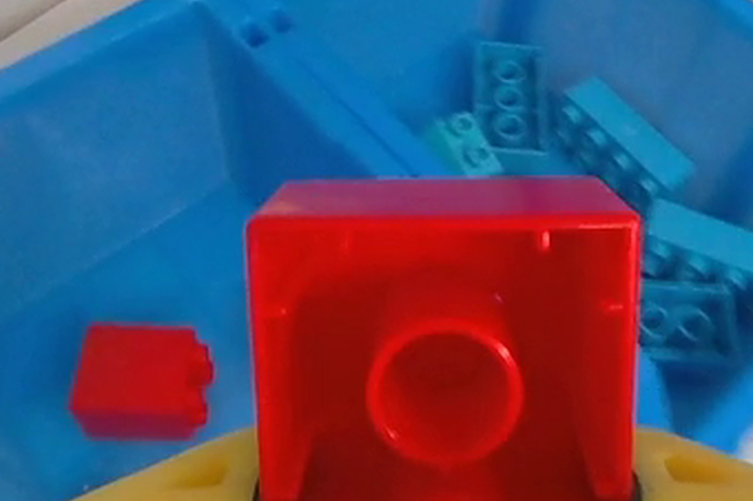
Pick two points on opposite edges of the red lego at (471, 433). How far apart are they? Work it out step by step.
Actual span ≈ 3.1 cm
Opposite edges: (258, 433), (632, 433)
Span in the image = 632 - 258 = 374 px
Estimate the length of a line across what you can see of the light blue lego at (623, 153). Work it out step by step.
Actual span ≈ 6.7 cm
Opposite edges: (560, 96), (671, 196)
Span in the image = √((671 - 560)² + (196 - 96)²) = 149 px
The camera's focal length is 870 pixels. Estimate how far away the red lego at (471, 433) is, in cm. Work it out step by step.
Depth = focal length · actual span / span in the image = 870 · 3.1 / 374 = 7.2 cm
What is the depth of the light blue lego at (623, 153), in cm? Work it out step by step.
Depth = focal length · actual span / span in the image = 870 · 6.7 / 149 = 39.1 cm
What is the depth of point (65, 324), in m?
0.341
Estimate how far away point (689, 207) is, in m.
0.397
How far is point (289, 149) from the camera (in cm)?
30.9
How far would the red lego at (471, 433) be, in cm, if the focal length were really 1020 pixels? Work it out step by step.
Depth = focal length · actual span / span in the image = 1020 · 3.1 / 374 = 8.5 cm
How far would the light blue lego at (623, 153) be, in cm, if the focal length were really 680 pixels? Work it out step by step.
Depth = focal length · actual span / span in the image = 680 · 6.7 / 149 = 30.6 cm
